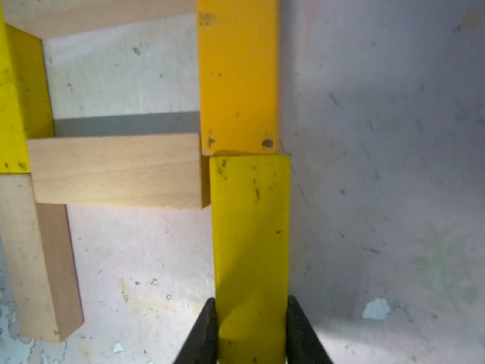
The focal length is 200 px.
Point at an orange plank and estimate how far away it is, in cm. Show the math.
Location: (238, 72)
Edge pixels: (199, 77), (278, 77)
Apparent size = 278 - 199 = 79 px
Actual size ~ 2.9 cm
Distance from the camera = focal length * actual size / apparent size = 200 * 2.9 / 79 = 7.3 cm
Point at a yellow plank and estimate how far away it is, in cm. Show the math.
Location: (250, 227)
Edge pixels: (213, 259), (288, 259)
Apparent size = 288 - 213 = 75 px
Actual size ~ 2.8 cm
Distance from the camera = focal length * actual size / apparent size = 200 * 2.8 / 75 = 7.5 cm
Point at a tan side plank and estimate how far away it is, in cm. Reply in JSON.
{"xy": [35, 258], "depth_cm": 11.1}
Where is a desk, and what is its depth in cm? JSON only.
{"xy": [393, 158], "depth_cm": 8.1}
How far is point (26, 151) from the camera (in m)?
0.101
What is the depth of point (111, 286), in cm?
12.2
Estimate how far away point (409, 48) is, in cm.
7.5
